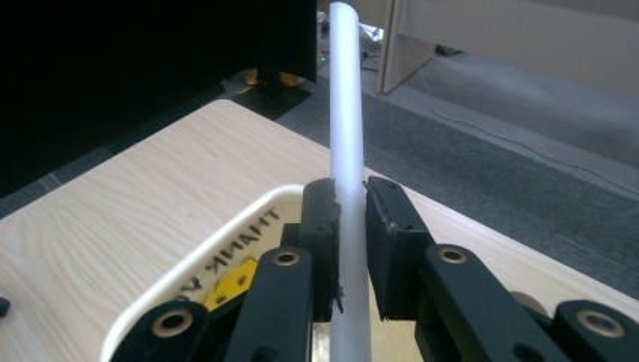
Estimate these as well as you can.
Q1. Is the white tube at (x=347, y=142) more than 5.3 cm from where the picture was taken? True or false?
A1. True

Q2. Find which of the point at (x=213, y=270) and the point at (x=559, y=242) lies farther from the camera.
A2. The point at (x=559, y=242)

Q3. Tell me how far into the scene the point at (x=511, y=67) sits, measured from the camera. In cm, please.
A3. 191.2 cm

Q4. Identify whichever of the point at (x=590, y=175) and the point at (x=353, y=134) lies farther from the camera.
A4. The point at (x=590, y=175)

Q5. How far is the point at (x=255, y=210) from me, looking through this camera, in cm?
A5. 22.2 cm

